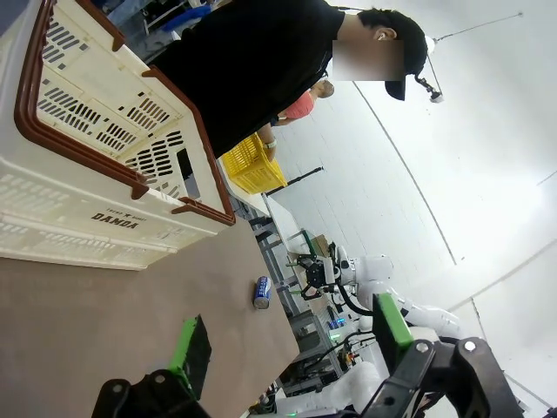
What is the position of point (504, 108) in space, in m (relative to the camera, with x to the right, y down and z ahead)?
(3.207, -1.489, 3.373)

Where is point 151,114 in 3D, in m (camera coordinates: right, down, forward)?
(-0.221, -0.184, 0.526)

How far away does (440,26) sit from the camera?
3.566m

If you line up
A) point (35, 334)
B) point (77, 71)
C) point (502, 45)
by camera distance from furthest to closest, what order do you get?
point (502, 45) → point (77, 71) → point (35, 334)

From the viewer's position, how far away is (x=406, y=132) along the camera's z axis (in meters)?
3.858

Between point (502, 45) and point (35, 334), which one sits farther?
point (502, 45)

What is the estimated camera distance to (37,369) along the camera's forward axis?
26.7cm

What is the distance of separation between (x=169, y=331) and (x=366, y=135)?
3.957 m

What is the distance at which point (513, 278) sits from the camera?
3.439 metres

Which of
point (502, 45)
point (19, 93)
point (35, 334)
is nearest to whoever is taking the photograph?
point (19, 93)

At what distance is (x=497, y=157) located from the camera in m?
3.464

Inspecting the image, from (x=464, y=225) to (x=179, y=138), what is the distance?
13.563 feet

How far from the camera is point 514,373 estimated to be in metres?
3.414

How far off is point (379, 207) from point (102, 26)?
4047 millimetres

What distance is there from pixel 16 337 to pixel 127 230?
200mm

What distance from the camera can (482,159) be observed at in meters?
3.543

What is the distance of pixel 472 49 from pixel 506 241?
276.3 centimetres

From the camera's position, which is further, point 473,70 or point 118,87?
point 473,70

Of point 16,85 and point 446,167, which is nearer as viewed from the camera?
point 16,85

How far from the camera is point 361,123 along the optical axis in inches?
159.56

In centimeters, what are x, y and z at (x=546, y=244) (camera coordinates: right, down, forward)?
(384.5, 40.2, 324.2)

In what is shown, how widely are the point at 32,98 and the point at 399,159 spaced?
4229 mm

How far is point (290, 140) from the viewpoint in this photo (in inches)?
171.77
